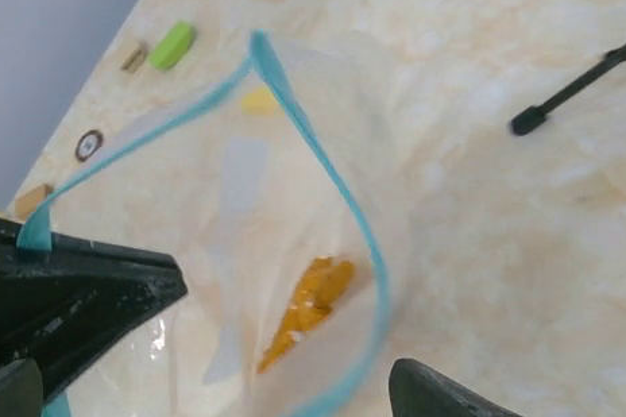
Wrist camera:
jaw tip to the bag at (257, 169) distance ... 38.2 cm.
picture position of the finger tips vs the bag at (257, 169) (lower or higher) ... Lower.
